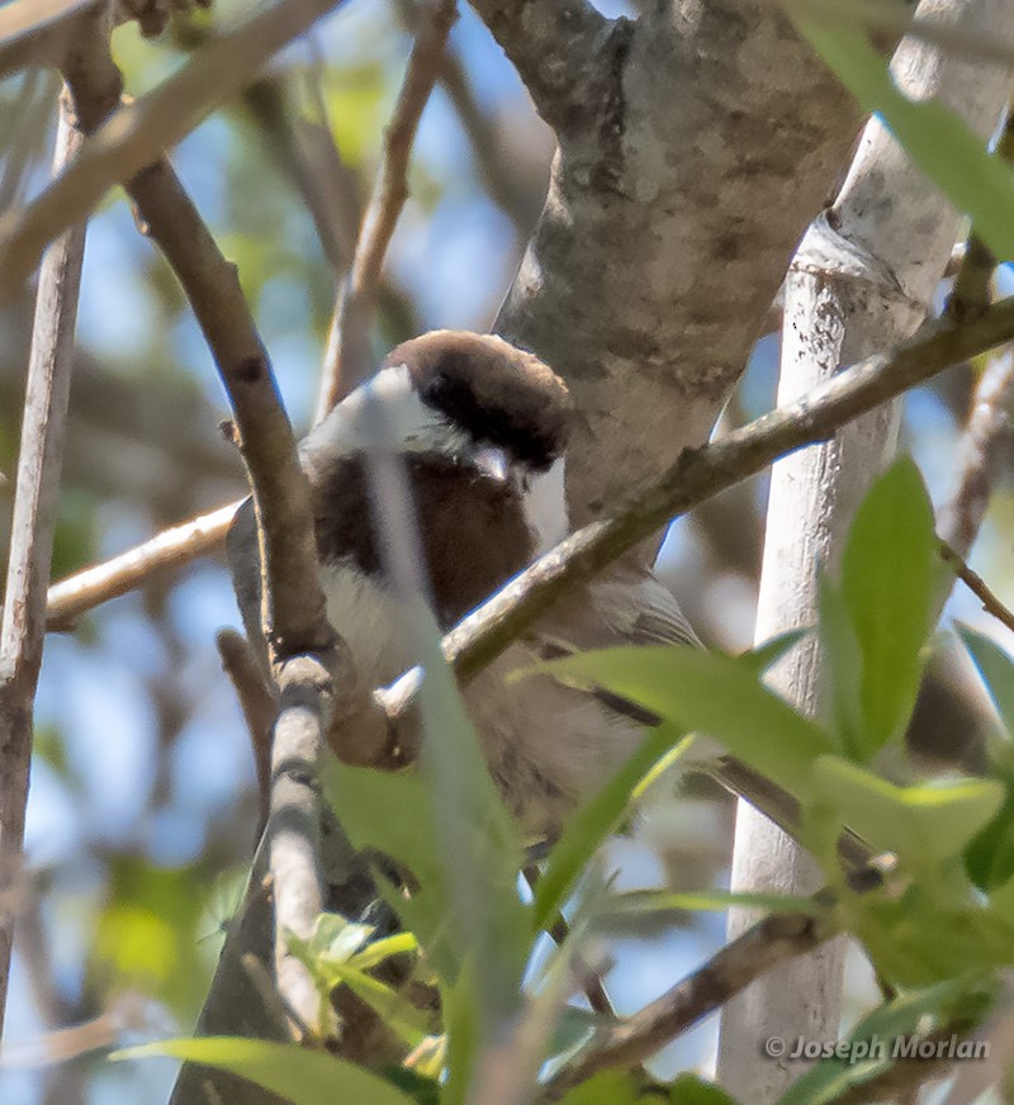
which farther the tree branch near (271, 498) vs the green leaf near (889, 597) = The tree branch
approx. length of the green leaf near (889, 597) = 3 centimeters
